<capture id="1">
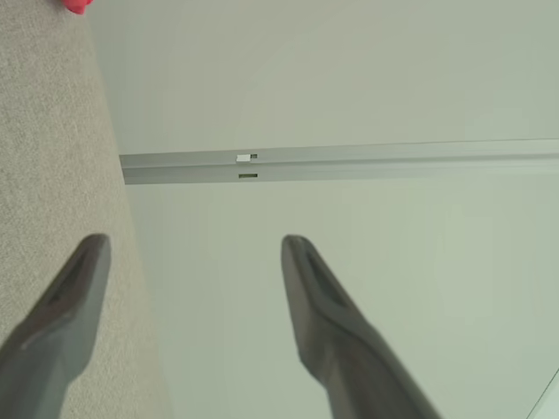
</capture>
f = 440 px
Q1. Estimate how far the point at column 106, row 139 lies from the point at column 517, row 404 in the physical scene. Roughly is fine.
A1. 41 inches

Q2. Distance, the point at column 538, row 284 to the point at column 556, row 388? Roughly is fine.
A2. 13 inches

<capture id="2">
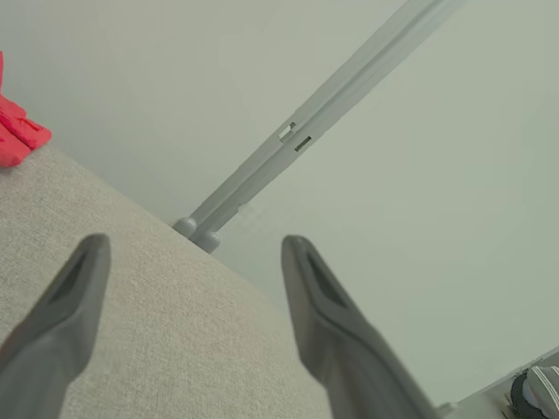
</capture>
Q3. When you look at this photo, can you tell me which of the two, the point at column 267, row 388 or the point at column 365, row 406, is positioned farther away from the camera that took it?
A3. the point at column 267, row 388

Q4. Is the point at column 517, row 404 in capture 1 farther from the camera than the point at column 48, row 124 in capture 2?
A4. yes

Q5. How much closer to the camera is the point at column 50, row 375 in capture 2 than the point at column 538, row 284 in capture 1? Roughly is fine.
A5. 30 inches

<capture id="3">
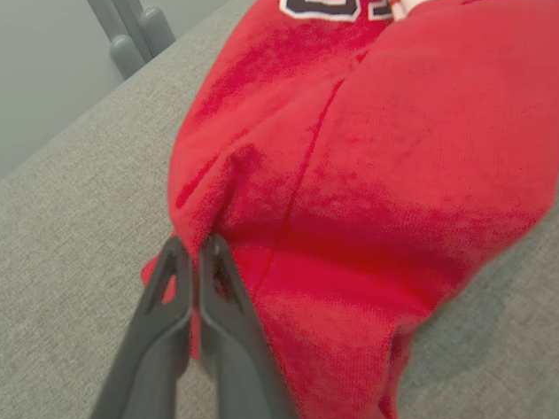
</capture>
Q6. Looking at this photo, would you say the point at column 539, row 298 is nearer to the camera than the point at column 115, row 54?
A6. yes

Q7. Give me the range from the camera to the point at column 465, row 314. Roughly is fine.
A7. 6 inches

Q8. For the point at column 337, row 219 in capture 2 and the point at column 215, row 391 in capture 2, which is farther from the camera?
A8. the point at column 337, row 219 in capture 2

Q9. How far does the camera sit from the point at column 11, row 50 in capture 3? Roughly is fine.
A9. 17 inches

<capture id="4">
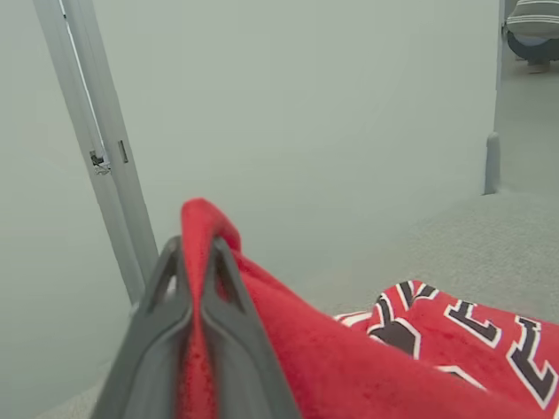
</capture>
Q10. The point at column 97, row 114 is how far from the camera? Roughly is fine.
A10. 20 inches

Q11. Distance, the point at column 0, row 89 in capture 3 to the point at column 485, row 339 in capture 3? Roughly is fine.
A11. 20 inches

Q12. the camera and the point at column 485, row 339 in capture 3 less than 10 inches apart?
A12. yes

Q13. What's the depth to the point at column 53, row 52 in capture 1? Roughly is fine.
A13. 10 inches

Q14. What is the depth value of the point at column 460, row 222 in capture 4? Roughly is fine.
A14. 20 inches

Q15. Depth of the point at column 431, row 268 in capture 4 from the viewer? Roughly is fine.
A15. 17 inches

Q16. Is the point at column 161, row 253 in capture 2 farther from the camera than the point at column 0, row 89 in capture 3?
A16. no

